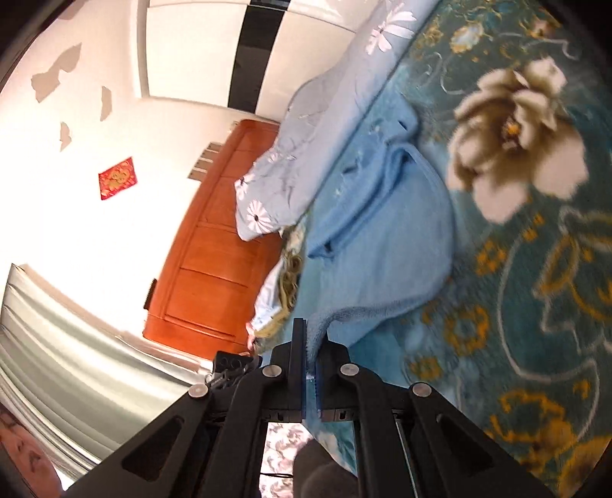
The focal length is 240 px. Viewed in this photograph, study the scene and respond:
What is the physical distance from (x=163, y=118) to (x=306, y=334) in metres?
2.399

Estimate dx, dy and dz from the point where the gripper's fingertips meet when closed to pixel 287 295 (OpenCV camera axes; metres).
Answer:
(-0.050, 0.052, 0.518)

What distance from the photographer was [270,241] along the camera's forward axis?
1.294 m

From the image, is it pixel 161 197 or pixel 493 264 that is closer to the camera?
pixel 493 264

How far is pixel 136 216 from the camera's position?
1.261 meters

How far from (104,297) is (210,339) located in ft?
2.626

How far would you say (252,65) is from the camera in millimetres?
1349

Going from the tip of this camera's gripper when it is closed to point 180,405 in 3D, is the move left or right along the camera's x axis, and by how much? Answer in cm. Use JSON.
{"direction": "left", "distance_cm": 4.1}

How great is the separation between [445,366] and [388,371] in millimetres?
68

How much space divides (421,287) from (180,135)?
2.102 meters

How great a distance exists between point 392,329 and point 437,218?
0.112m

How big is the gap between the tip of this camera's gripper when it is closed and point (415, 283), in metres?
0.117

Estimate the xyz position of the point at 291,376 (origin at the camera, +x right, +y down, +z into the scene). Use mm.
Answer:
(-5, 42, 81)

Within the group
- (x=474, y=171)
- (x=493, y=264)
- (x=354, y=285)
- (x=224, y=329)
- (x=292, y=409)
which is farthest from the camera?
(x=224, y=329)

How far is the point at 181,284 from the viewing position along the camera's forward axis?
1098 mm

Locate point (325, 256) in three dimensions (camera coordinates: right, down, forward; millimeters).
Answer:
(40, -15, 454)

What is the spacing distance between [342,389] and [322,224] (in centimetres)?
38.7

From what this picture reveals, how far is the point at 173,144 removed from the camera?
1.517 m

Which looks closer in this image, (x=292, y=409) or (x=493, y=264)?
(x=292, y=409)

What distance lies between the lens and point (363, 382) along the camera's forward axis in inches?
2.82

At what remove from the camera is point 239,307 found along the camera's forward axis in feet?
3.707

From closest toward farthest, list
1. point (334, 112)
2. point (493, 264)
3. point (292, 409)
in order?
point (292, 409)
point (493, 264)
point (334, 112)

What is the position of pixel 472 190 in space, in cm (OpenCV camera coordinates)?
(13.2, -5.7, 14.4)

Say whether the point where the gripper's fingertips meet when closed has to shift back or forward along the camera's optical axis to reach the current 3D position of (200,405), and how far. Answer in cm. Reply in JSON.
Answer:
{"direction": "back", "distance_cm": 7.0}

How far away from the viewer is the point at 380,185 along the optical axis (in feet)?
0.942

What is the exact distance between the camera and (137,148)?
4.598 feet

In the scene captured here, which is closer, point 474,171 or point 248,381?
point 248,381
